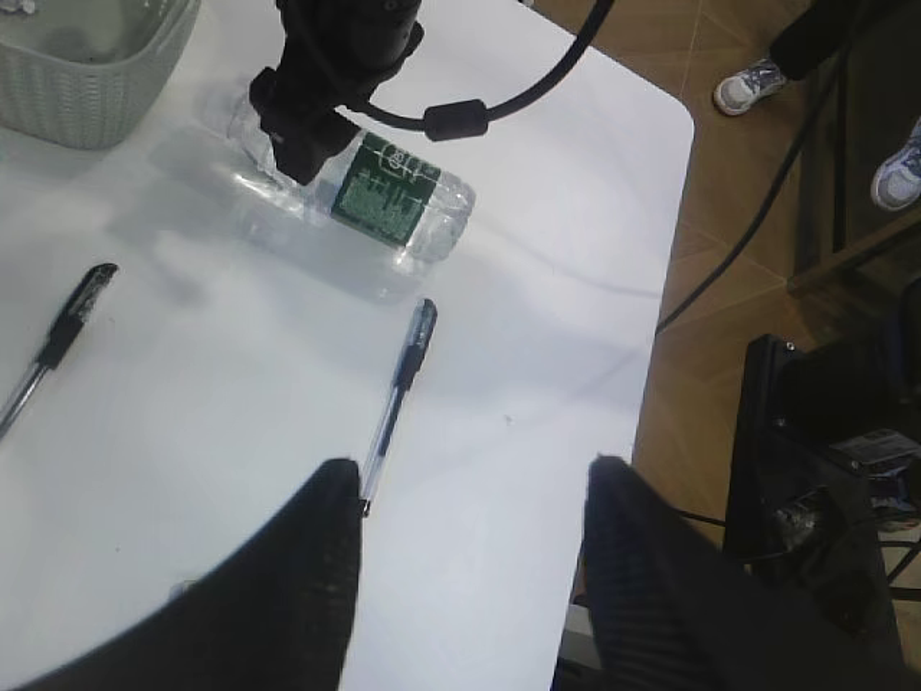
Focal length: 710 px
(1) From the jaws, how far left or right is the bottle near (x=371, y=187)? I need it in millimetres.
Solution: It's 62 millimeters to the left.
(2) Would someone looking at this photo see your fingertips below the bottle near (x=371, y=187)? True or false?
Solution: True.
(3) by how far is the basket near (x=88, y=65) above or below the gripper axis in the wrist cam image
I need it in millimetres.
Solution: Nudge it 64 millimeters up.
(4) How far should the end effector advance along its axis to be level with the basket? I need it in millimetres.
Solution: It's 274 millimeters.
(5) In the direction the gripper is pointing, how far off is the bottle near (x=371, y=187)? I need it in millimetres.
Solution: About 354 millimeters.
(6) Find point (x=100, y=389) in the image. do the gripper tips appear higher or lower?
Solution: The gripper tips are lower in the image.
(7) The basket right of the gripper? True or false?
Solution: false
